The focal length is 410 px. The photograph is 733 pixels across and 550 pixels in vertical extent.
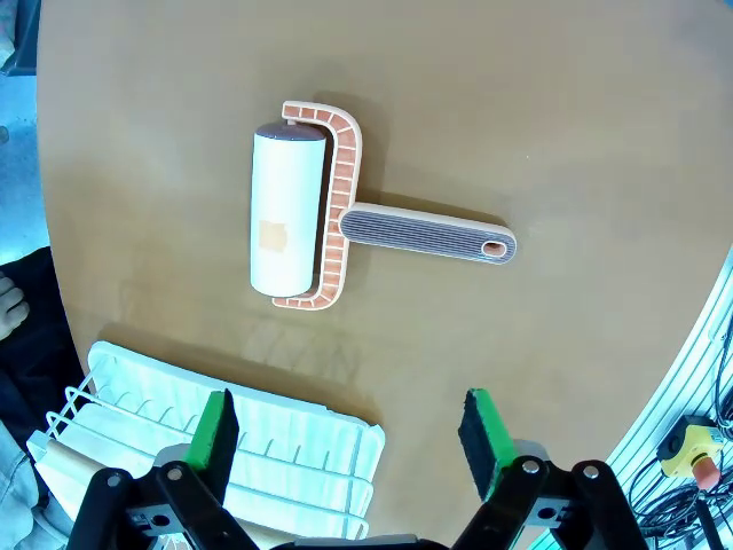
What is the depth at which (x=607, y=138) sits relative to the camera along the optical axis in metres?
0.228

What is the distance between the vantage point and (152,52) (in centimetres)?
23.5

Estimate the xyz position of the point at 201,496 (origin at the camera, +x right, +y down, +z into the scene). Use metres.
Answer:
(-0.039, 0.051, 0.084)

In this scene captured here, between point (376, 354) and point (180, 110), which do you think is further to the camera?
point (376, 354)

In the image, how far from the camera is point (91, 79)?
248 mm

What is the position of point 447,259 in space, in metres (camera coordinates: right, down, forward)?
(0.056, -0.016, 0.289)

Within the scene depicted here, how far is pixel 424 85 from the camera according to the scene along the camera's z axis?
9.12 inches

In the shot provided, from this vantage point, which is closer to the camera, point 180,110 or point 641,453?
point 180,110

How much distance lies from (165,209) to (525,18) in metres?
0.289

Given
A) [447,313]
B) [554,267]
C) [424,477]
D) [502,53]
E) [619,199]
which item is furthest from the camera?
[424,477]

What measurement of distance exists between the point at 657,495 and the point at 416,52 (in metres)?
0.680

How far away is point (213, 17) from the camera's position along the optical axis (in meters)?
0.221

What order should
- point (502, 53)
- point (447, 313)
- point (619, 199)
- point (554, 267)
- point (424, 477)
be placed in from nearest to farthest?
1. point (502, 53)
2. point (619, 199)
3. point (554, 267)
4. point (447, 313)
5. point (424, 477)

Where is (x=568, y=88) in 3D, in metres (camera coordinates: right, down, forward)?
(0.125, -0.120, 0.217)

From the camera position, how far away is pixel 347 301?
0.319 metres

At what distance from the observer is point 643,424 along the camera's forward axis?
0.422 metres

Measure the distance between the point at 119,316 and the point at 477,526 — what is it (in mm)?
398

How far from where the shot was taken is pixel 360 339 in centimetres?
33.6

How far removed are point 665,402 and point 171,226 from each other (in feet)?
1.857

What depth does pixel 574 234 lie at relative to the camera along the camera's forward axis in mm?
265

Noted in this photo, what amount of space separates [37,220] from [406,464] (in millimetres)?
1577

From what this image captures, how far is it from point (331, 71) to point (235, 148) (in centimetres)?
8.5
